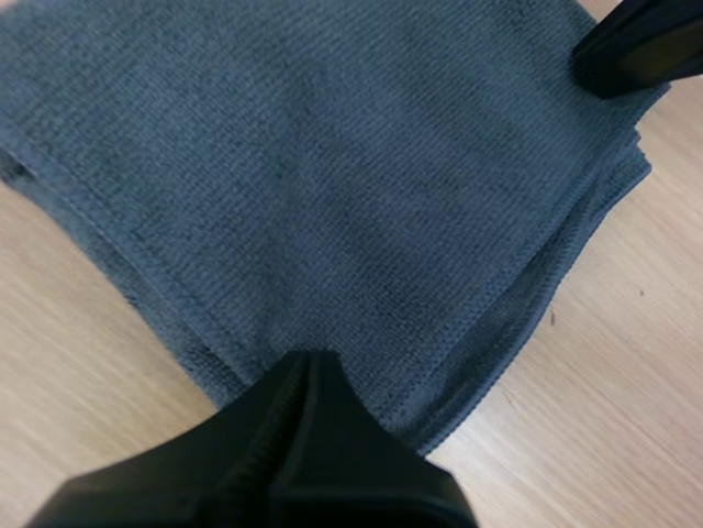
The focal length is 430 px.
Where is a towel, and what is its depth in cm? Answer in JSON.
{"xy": [331, 187], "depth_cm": 13.1}
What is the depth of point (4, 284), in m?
0.13
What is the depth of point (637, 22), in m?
0.13
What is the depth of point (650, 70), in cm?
14.0
